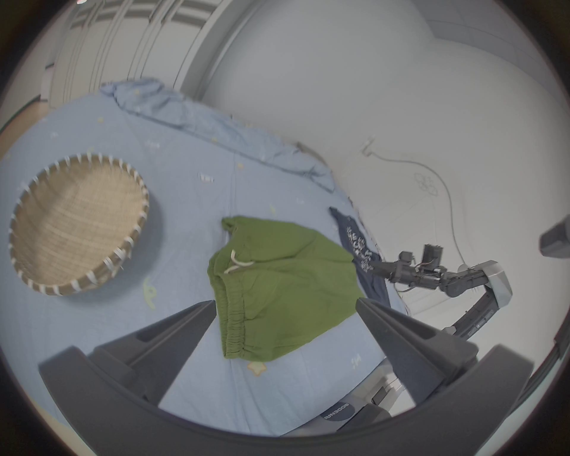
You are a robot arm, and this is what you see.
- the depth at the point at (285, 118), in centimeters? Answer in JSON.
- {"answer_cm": 140.7}
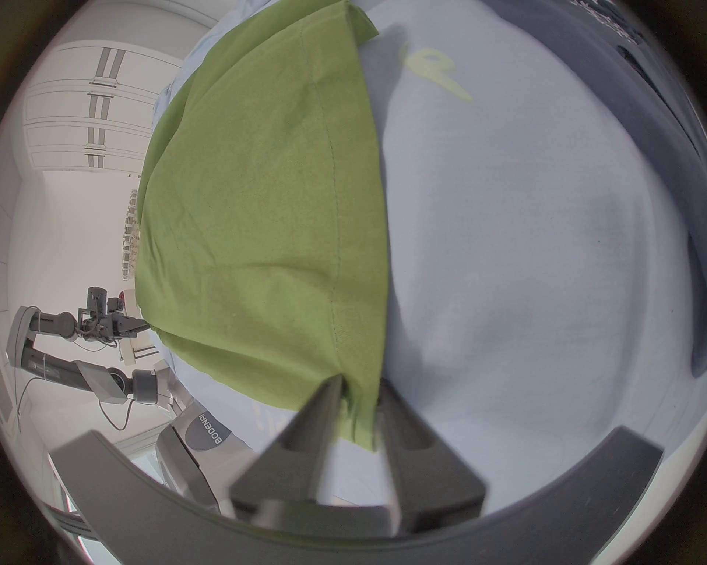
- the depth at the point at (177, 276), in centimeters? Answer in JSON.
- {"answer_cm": 15.5}
